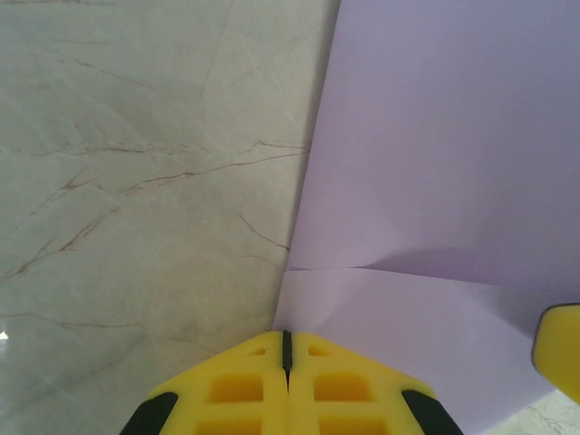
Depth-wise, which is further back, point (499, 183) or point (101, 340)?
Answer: Point (499, 183).
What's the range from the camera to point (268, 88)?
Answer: 79 mm.
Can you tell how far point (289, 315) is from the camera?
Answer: 93 mm.
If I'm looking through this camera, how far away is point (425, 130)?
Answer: 97 mm.
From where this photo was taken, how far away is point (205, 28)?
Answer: 71 mm.
